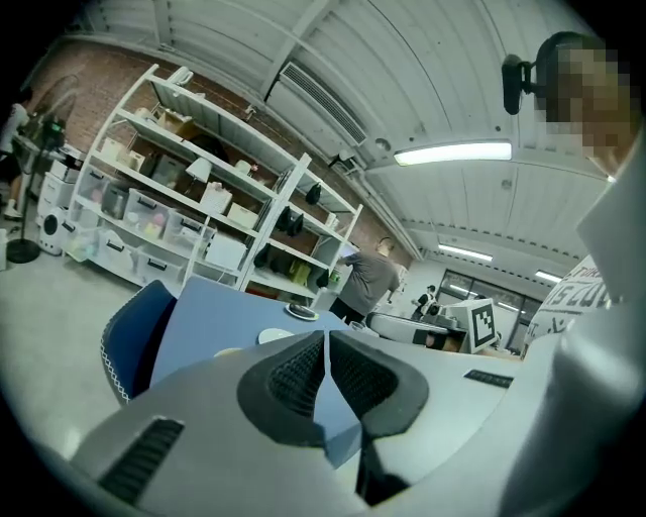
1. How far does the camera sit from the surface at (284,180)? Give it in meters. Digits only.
1.699
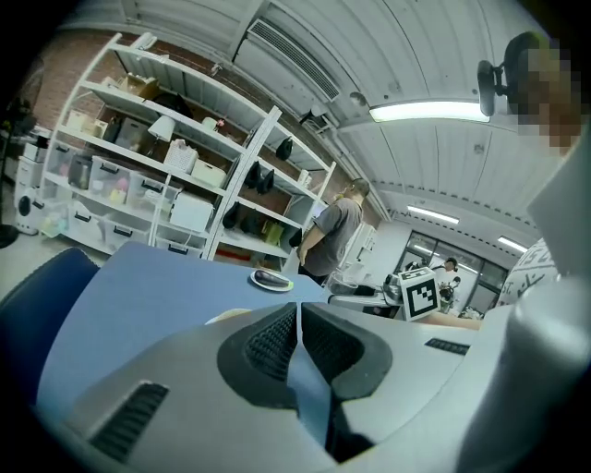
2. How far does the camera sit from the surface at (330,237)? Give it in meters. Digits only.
1.110
